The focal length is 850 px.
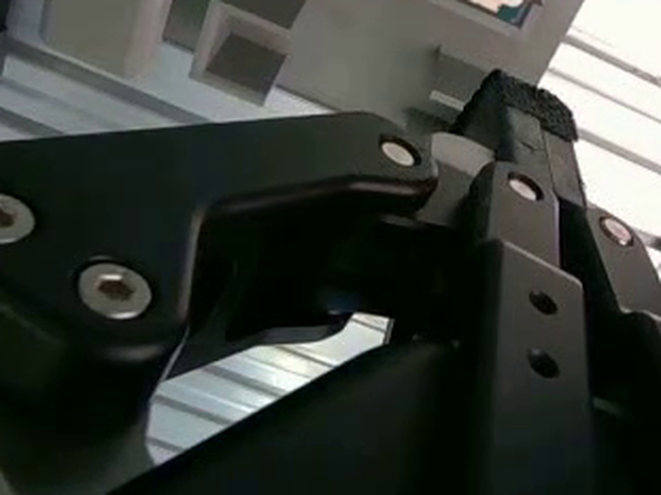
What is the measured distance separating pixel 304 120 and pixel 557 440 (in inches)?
2.20

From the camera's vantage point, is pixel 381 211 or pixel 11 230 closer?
pixel 11 230

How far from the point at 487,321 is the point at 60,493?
42mm

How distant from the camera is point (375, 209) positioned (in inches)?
4.25

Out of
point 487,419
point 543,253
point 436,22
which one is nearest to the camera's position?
point 487,419

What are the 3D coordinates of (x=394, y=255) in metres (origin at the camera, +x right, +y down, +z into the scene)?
(0.009, 0.001, 0.112)

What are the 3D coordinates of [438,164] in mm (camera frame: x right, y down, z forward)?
(17, -13, 127)

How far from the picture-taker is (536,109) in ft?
0.523

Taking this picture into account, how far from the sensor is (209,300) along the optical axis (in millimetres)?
101

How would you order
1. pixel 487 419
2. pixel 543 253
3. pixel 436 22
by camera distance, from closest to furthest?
pixel 487 419 → pixel 543 253 → pixel 436 22

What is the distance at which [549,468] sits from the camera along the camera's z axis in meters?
0.072

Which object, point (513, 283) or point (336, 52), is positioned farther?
point (336, 52)

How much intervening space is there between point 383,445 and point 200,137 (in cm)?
4.3

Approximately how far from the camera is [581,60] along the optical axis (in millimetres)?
361

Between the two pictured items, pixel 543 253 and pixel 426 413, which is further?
pixel 543 253

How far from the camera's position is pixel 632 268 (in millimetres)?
117

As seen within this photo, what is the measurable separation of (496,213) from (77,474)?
0.196 ft

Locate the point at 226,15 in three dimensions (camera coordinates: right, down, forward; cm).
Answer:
(-4.2, -9.4, 34.6)

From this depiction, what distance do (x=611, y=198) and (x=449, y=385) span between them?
340 millimetres

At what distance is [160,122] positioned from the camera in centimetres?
42.2

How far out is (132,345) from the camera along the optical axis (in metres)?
0.073

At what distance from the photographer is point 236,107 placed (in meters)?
0.408
